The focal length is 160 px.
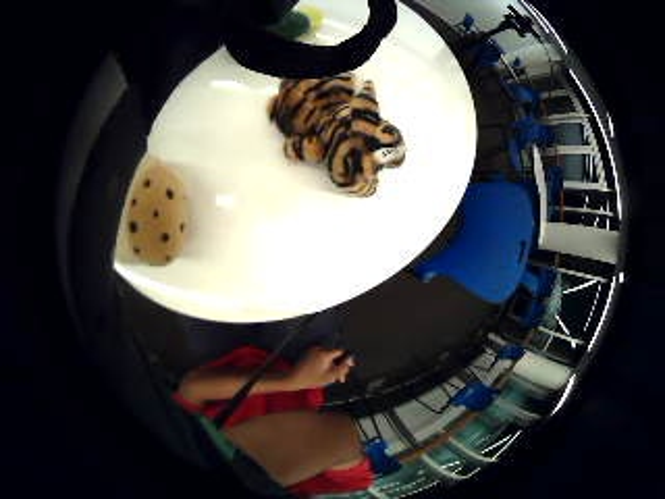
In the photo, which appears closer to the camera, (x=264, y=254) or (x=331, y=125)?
(x=331, y=125)

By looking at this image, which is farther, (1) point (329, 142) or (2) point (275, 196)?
(2) point (275, 196)

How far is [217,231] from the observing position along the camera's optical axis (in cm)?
15.3

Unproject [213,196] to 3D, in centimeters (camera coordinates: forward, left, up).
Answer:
(14.5, 14.2, 5.0)

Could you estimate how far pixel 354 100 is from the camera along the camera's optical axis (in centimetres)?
10.5

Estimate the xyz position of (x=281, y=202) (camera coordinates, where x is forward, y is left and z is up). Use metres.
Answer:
(0.172, 0.064, 0.043)

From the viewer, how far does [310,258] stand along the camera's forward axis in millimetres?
195

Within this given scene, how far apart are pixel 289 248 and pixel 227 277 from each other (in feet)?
0.282

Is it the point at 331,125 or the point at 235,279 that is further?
the point at 235,279

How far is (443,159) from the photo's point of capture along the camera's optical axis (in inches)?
9.01

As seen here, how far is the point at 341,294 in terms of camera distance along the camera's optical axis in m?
0.214

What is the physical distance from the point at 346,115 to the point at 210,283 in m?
0.225

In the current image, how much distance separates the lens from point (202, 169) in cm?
13.3

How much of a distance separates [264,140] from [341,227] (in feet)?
0.464

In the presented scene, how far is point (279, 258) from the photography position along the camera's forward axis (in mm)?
183

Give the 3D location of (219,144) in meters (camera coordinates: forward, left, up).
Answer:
(0.133, 0.136, 0.111)

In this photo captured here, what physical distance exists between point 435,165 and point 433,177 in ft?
0.078

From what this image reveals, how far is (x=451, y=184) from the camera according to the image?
9.69 inches

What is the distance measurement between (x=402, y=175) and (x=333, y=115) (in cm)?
14.1

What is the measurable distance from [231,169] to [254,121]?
0.063 meters

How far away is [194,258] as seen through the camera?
14.0 centimetres
